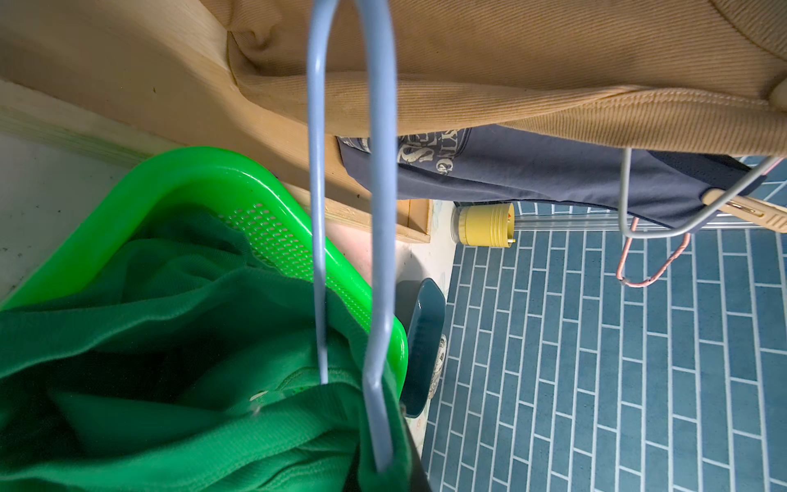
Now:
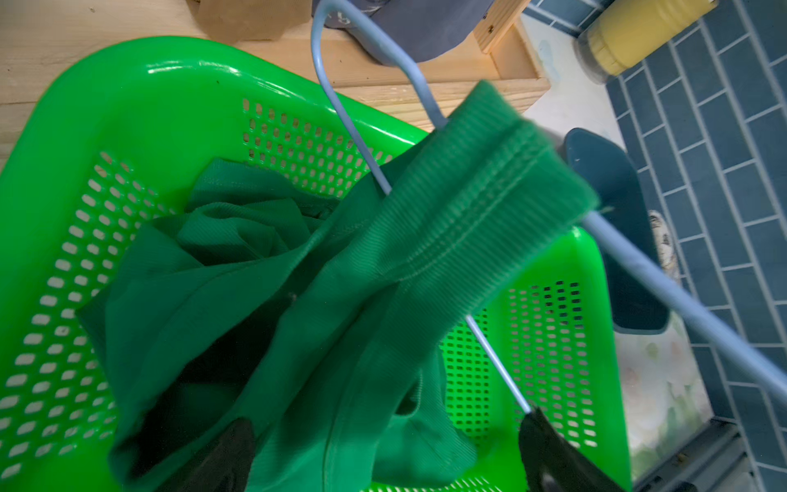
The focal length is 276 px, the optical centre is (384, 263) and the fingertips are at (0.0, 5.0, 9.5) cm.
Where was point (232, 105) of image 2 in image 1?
[249, 200]
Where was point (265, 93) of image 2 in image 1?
[276, 208]
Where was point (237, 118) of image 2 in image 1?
[244, 203]
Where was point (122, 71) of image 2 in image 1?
[203, 162]
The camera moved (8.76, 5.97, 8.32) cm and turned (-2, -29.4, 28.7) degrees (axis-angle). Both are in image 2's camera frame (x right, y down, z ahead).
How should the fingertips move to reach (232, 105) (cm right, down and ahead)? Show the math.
Match in image 1: (249, 200)
Lens distortion: small
Corrected for the turn = (249, 200) rotated by (2, 29.4, -28.7) degrees = (381, 230)
Shift in x = 381 - 232 = 149 px
Pixels from centre = 381 - 384 = -3 px
Depth = (focal length * move right - pixels from centre * move ahead) / shift = (276 * 8.76 - (-3) * 8.32) / 149 = (2417.76 - (-24.96)) / 149 = 2442.72 / 149 = 16.4 cm
Right of the camera ≈ -9.0 cm
Down from the camera ≈ -8.8 cm
From the fingertips = (right, down, depth) - fingertips = (-9.0, -8.8, 16.4) - (0.0, 5.0, 9.5) = (-9.0, -13.8, 6.9) cm
Would the fingertips close on that exact spot? no
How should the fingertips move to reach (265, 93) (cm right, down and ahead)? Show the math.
Match in image 1: (276, 208)
Lens distortion: small
Corrected for the turn = (276, 208) rotated by (2, 29.4, -28.7) degrees = (403, 224)
Shift in x = 403 - 265 = 138 px
Pixels from centre = 403 - 384 = 19 px
Depth = (focal length * move right - pixels from centre * move ahead) / shift = (276 * 8.76 - 19 * 8.32) / 138 = (2417.76 - 158.08) / 138 = 2259.68 / 138 = 16.4 cm
Right of the camera ≈ -7.1 cm
Down from the camera ≈ -9.5 cm
From the fingertips = (right, down, depth) - fingertips = (-7.1, -9.5, 16.4) - (0.0, 5.0, 9.5) = (-7.1, -14.5, 6.9) cm
Would the fingertips close on that exact spot? no
